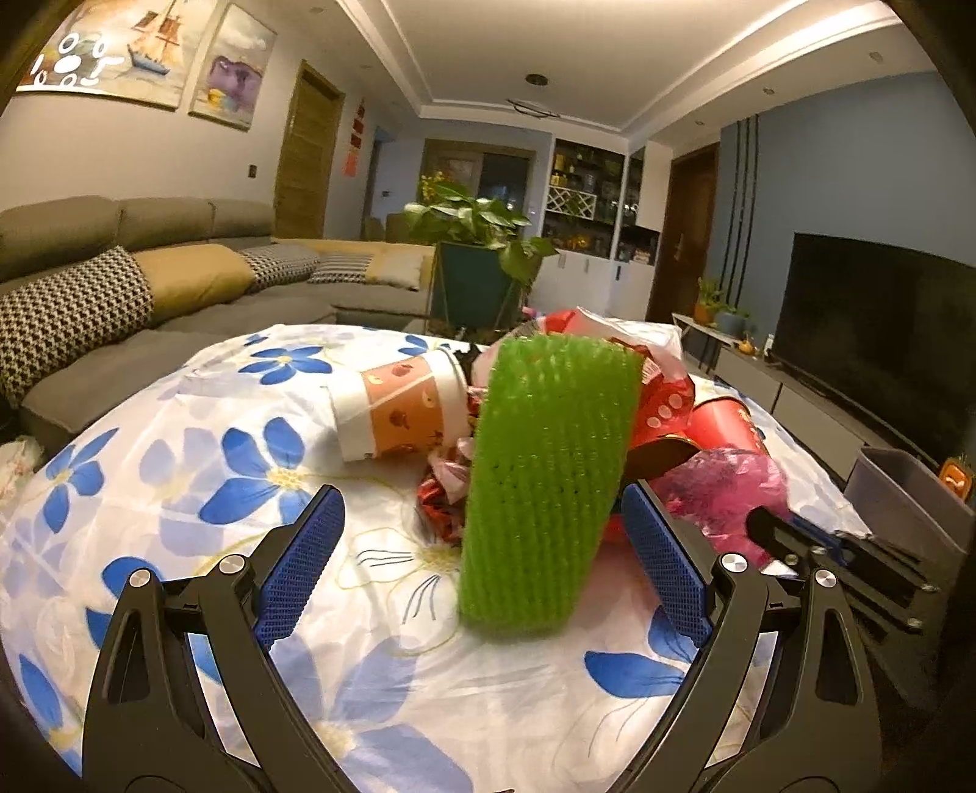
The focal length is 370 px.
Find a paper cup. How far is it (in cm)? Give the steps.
Pixel: (404, 405)
Opposite edges: (392, 363), (410, 452)
Apparent size = sqrt((410 - 392)^2 + (452 - 363)^2) = 91 px
True size ≈ 5.6 cm
Depth = focal length * true size / apparent size = 370 * 5.6 / 91 = 22.8 cm
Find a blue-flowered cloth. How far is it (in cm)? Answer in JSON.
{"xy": [211, 458], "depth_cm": 18.3}
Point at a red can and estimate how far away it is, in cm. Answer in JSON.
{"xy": [720, 422], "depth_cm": 24.9}
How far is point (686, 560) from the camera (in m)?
0.074
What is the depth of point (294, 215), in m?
2.609
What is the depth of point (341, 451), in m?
0.212
